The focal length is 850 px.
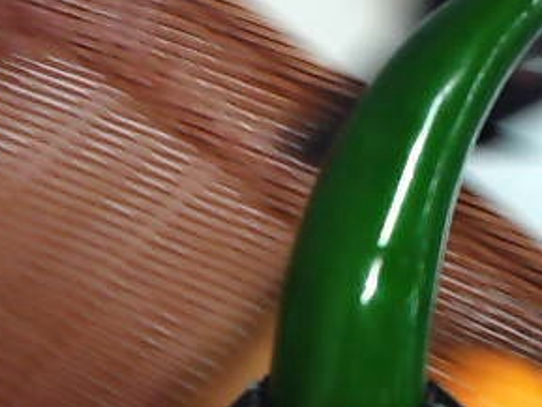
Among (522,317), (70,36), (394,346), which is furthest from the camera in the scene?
(70,36)

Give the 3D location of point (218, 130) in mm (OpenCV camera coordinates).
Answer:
(-24, -34, 399)

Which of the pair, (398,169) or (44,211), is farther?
(44,211)

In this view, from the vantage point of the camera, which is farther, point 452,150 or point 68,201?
point 68,201

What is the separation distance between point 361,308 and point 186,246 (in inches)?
11.01

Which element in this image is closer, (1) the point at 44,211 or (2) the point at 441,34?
(2) the point at 441,34

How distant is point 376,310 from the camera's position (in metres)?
0.105

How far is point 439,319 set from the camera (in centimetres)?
36.4

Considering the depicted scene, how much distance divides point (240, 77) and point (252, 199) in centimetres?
5.6

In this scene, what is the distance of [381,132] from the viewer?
0.113m

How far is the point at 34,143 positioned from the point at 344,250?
31.4 centimetres

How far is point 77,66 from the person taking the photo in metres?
0.412

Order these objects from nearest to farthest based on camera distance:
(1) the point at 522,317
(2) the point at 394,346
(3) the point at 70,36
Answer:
(2) the point at 394,346, (1) the point at 522,317, (3) the point at 70,36

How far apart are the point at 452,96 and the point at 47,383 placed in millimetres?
261

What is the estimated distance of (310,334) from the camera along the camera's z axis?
0.350 ft

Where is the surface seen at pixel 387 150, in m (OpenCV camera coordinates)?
(0.015, -0.007, 0.111)

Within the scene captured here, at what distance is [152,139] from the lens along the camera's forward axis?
1.340 feet

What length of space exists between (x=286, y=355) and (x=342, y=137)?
30 millimetres

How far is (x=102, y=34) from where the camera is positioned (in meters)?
0.406

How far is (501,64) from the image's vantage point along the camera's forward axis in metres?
0.120

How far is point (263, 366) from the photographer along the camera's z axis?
35.7 centimetres

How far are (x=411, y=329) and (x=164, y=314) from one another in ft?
0.860

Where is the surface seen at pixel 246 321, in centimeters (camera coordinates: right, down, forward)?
(-1.0, 5.1, 36.6)
